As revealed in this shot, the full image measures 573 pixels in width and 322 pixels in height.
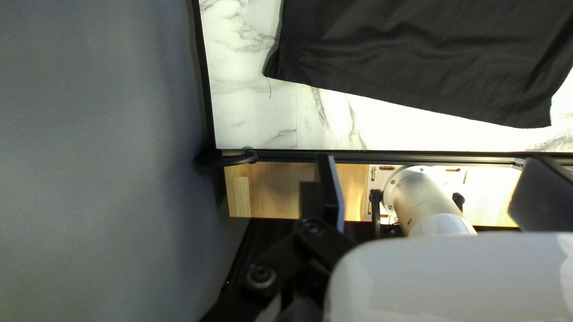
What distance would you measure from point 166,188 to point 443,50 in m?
0.485

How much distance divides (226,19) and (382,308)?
0.557 m

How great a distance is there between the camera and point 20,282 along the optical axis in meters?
0.270

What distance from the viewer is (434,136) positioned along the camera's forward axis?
1.910 feet

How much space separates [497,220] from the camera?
2.091 feet

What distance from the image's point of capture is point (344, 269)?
0.254 ft

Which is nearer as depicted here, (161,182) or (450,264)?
(450,264)

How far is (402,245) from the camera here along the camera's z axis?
3.16 inches

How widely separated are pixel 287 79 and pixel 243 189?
24.5 centimetres

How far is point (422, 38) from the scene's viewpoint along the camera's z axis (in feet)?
1.690

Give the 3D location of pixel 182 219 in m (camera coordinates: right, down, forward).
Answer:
(-0.182, 0.086, 0.566)

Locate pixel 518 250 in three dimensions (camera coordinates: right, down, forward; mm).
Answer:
(55, 19, 78)

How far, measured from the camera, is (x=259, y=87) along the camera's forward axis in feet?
1.897

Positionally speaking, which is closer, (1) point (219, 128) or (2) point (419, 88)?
(2) point (419, 88)

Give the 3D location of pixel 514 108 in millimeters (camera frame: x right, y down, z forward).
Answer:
(376, -103, 543)

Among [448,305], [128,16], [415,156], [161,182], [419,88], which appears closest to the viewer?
[448,305]

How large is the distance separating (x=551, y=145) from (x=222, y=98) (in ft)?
1.909

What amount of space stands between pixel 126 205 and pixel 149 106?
0.139m

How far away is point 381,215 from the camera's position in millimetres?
642

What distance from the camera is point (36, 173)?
0.282 meters

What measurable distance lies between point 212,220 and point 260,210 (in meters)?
0.110

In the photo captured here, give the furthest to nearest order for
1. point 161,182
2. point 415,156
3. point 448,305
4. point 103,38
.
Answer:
point 415,156
point 161,182
point 103,38
point 448,305

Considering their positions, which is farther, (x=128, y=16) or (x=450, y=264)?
(x=128, y=16)
